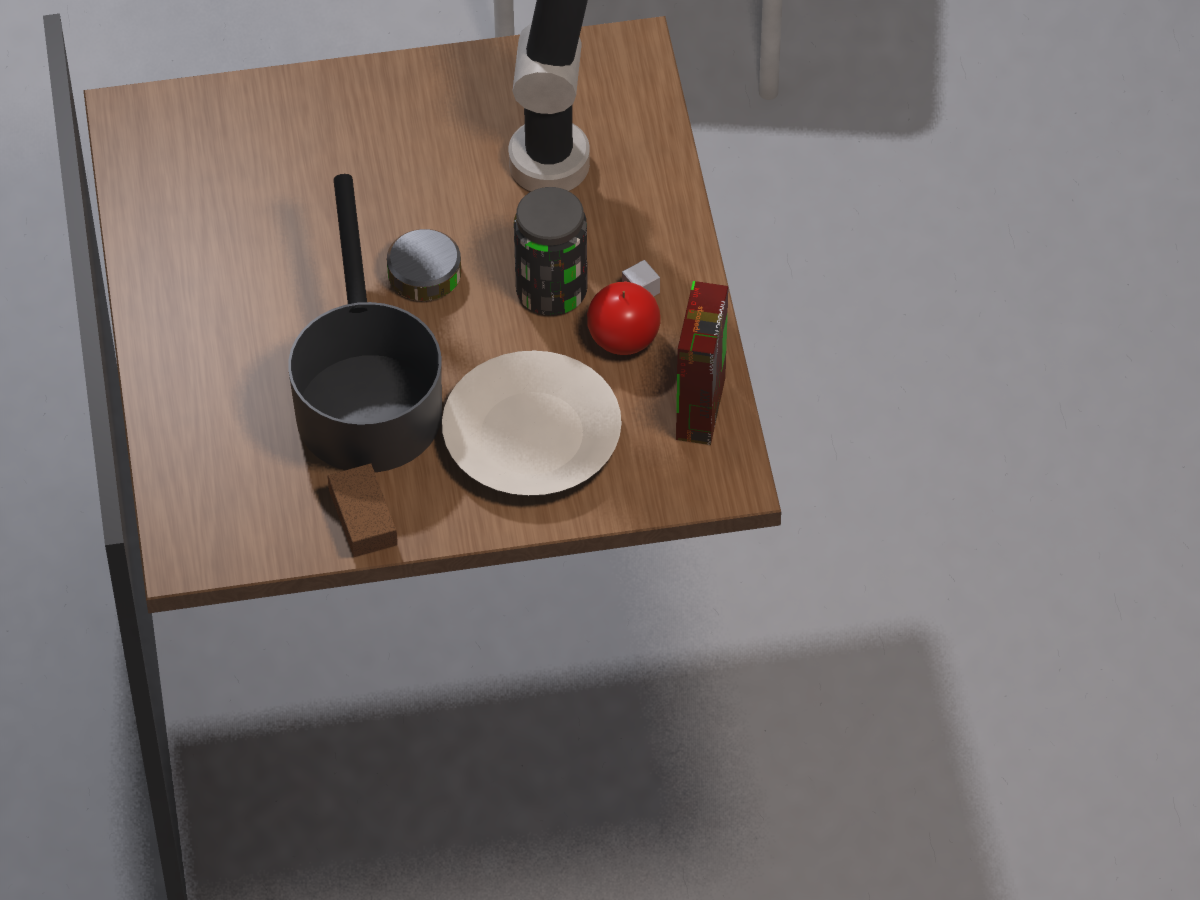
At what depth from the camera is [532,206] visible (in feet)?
15.438

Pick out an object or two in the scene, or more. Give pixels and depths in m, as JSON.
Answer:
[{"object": "jar", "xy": [550, 251], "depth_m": 4.693}, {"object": "box", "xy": [362, 510], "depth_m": 4.598}]

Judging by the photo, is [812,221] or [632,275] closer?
[632,275]

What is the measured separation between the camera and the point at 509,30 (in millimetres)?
5955

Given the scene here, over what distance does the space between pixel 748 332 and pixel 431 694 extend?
2.388 ft

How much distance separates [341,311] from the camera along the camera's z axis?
4.686 metres

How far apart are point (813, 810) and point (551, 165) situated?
970 mm

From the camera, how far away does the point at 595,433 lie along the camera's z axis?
4684 mm

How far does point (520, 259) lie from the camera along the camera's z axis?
4.733m

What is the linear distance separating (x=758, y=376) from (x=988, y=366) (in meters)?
0.317

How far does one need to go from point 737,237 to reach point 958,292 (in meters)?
0.321

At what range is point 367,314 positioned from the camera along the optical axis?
469.8cm

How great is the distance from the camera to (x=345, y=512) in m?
4.597

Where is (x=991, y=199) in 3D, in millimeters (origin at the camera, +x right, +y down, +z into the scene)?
(554, -354, 5921)

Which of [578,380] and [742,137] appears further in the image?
[742,137]

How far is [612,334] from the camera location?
4708mm

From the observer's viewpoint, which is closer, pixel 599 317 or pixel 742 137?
pixel 599 317

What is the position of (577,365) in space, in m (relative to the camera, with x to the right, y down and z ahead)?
(-0.025, -0.095, 4.723)
